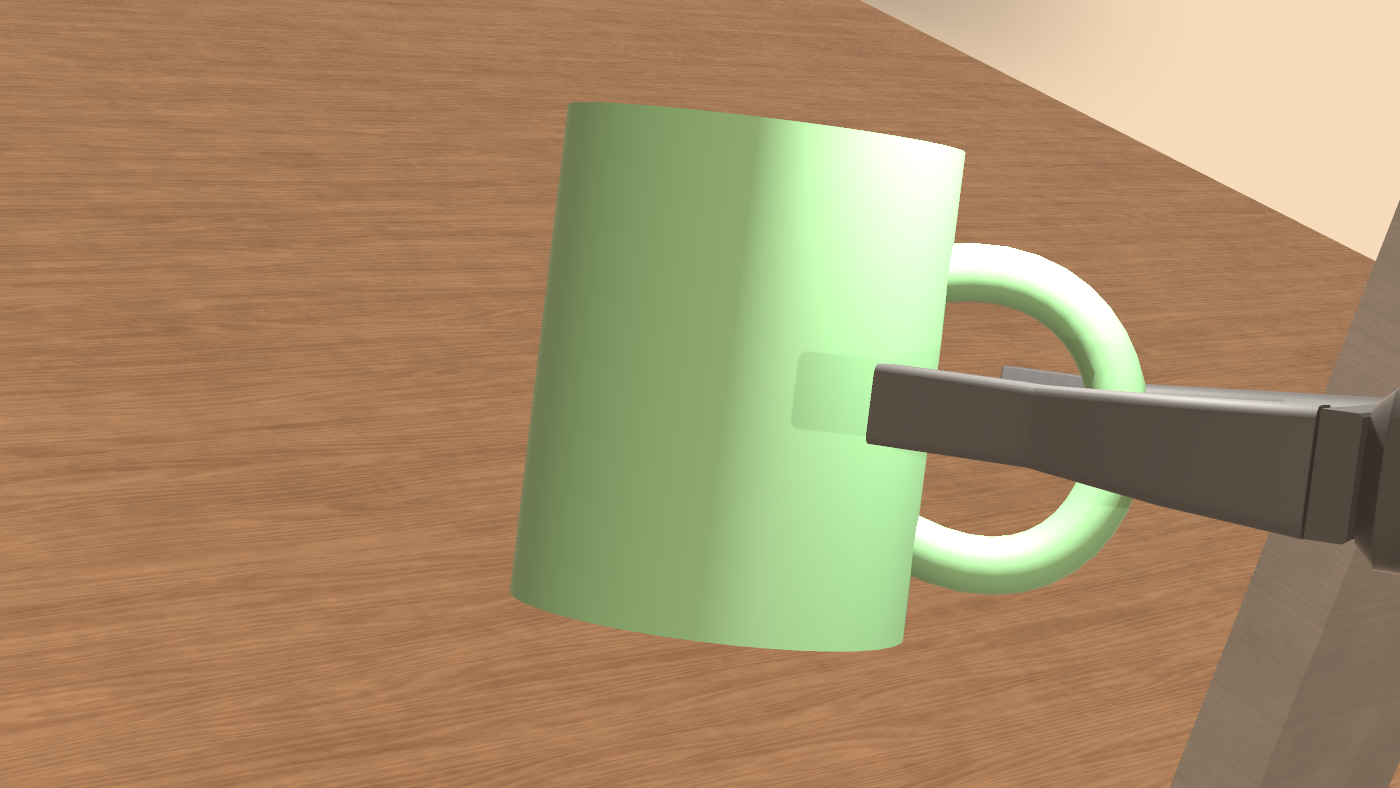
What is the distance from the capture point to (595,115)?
42.1 centimetres

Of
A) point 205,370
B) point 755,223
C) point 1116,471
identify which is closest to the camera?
point 1116,471

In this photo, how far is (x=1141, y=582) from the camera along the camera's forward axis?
3149mm

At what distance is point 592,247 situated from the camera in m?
0.420

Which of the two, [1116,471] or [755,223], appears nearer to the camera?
[1116,471]

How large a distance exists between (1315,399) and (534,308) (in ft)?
9.883

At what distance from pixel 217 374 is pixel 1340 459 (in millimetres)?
2701

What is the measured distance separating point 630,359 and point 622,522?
2.6cm

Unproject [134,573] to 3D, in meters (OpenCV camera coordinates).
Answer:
(-0.543, 0.172, 2.485)

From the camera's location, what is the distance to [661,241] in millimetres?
411

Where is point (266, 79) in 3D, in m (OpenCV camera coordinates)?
(-0.680, -0.493, 4.062)

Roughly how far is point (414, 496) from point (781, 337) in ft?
7.968

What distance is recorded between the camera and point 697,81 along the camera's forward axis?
477.8cm

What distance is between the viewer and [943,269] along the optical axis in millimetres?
430

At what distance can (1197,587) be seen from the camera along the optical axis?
10.442 ft

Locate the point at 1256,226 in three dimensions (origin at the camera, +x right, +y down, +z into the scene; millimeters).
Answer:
(1057, -318, 4920)

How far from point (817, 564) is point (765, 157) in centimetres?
6.5

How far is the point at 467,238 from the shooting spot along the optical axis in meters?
3.632

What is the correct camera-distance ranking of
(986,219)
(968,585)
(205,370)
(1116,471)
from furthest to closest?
1. (986,219)
2. (205,370)
3. (968,585)
4. (1116,471)

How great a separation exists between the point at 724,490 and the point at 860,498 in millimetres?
24

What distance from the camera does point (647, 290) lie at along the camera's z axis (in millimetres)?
412

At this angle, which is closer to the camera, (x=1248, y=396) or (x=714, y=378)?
(x=714, y=378)

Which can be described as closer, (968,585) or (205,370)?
(968,585)
